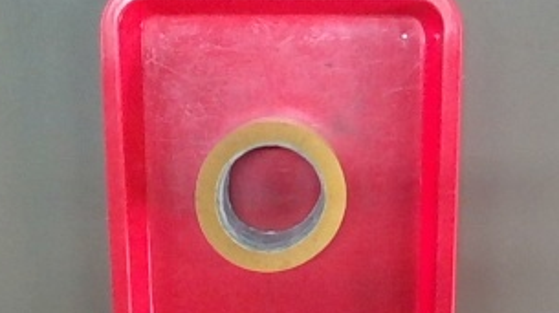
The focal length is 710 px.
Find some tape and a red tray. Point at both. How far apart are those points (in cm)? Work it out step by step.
Tape: at (257, 249), depth ~ 52.7 cm
Red tray: at (281, 112), depth ~ 55.7 cm
Gap in the image plane ~ 10.5 cm
Depth gap = 55.7 - 52.7 = 3.0 cm
Straight-line distance = sqrt(gap in the image plane**2 + depth gap**2) = sqrt(10.5**2 + 3.0**2) = 10.9 cm
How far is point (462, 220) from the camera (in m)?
0.573
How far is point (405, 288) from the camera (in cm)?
58.1
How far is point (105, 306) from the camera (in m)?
0.580
